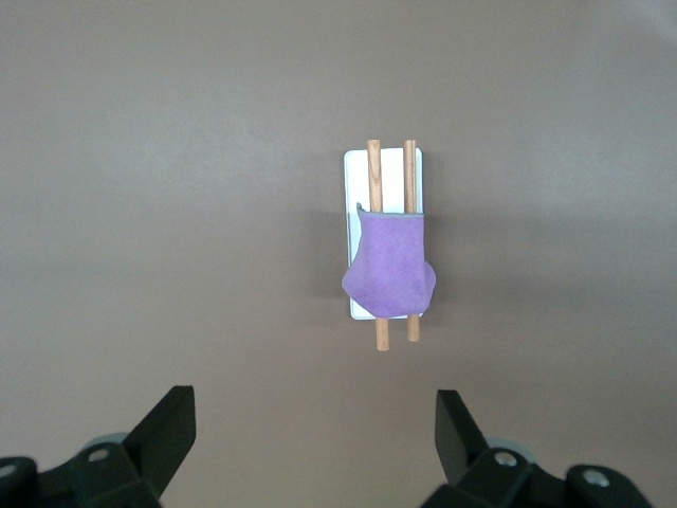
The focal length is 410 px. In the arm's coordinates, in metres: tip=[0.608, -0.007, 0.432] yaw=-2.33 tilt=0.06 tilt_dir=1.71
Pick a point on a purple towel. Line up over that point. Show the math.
Purple towel: pixel (388, 279)
Going straight down, the gripper lands at: (345, 261)
Offset right in the picture: about 0.053 m
Offset up in the picture: about -0.004 m
Picture right, in the arm's axes = (cos(yaw), sin(yaw)) = (cos(-2.33), sin(-2.33)) = (-0.688, -0.725)
Picture up, in the arm's axes = (-sin(yaw), cos(yaw)) = (0.725, -0.688)
Move = offset right * picture right + offset up * picture up = 0.053 * (-0.688, -0.725) + (-0.004) * (0.725, -0.688) = (-0.039, -0.036) m
New position = tip + move = (0.608, -0.007) + (-0.039, -0.036) = (0.569, -0.043) m
Length of the move = sqrt((-0.039)^2 + (-0.036)^2) = 0.053 m
Lined up already (within 0.02 m)? 0.053 >= 0.02, so no
